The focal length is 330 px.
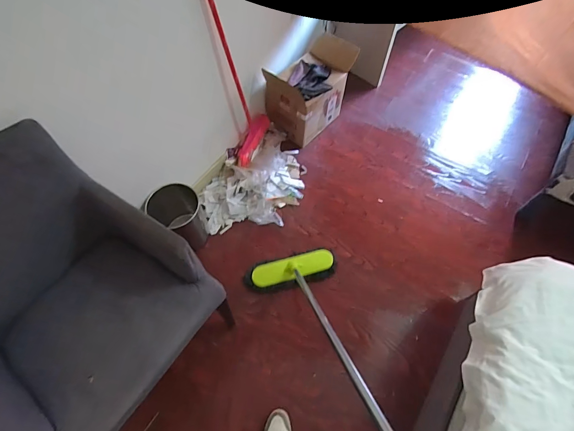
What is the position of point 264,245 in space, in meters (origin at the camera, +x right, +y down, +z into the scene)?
(-0.106, 0.140, 1.532)

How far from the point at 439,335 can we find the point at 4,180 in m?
1.550

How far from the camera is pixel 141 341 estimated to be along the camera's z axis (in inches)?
37.13

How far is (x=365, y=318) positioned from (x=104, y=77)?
1317 mm

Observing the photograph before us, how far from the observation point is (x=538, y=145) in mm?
1825

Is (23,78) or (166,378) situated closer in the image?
(23,78)

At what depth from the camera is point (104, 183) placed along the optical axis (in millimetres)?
1276

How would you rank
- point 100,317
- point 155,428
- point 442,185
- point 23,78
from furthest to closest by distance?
point 442,185 → point 155,428 → point 100,317 → point 23,78

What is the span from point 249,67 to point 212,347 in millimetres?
1277

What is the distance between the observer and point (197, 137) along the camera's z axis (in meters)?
1.564

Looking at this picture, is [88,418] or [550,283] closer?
[88,418]

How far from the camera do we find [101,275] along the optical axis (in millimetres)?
1004

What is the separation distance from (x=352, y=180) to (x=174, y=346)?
1159 millimetres

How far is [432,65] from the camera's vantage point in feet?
7.454

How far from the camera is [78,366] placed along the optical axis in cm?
89.5

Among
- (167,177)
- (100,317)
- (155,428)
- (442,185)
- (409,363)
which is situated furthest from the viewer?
(442,185)

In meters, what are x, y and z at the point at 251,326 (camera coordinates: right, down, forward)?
(-0.145, 0.457, 1.367)

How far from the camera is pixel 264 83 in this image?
5.534 ft

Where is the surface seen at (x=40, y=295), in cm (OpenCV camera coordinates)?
(-70.8, 22.8, 94.4)

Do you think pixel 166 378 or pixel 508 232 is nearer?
pixel 166 378

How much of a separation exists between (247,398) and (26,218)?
37.69 inches

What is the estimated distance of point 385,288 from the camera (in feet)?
4.802

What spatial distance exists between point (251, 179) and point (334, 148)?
0.531 metres
